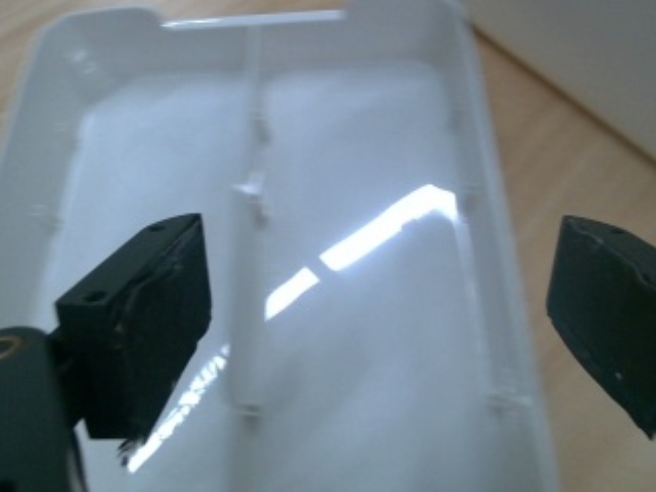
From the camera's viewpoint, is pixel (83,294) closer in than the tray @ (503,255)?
yes
